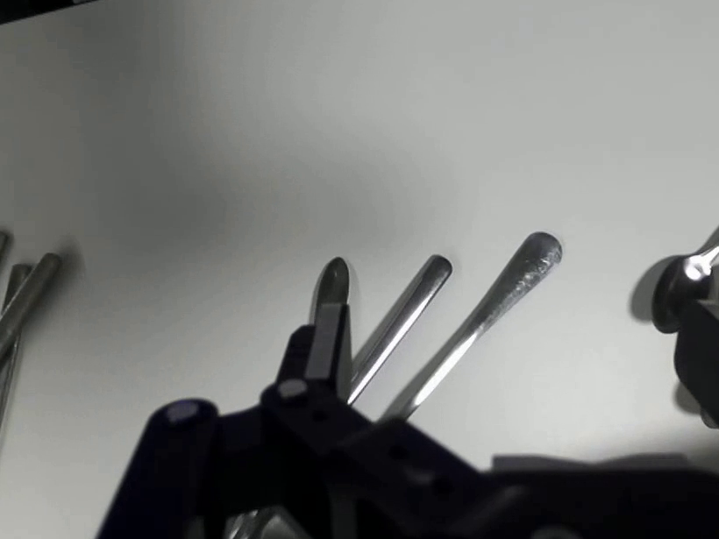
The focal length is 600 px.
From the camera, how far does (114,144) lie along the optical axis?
32.1 centimetres

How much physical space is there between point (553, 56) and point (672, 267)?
0.129 m

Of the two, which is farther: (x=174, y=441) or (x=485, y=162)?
(x=485, y=162)

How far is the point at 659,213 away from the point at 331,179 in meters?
0.178

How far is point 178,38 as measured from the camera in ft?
1.047

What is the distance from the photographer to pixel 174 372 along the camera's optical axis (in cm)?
32.2

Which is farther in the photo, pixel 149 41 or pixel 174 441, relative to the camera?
pixel 149 41

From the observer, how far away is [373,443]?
0.094 meters

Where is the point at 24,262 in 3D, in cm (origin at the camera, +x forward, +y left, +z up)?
(32.2, 17.3, 0.4)

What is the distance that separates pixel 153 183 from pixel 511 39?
0.205 meters

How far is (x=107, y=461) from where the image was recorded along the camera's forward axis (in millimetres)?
323

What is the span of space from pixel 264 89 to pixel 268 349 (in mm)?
137

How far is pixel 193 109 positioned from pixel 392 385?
0.588 feet

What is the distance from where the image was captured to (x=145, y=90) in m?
0.320

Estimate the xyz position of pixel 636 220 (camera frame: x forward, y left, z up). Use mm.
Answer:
(315, -150, 27)

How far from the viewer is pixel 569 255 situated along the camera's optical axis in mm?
316

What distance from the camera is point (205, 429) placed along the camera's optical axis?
106 millimetres

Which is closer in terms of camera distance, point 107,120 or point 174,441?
point 174,441

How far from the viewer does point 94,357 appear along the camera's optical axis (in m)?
0.322

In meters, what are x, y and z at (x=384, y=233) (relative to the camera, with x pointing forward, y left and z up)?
(0.318, -0.014, 0.019)

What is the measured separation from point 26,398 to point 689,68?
39.2 cm
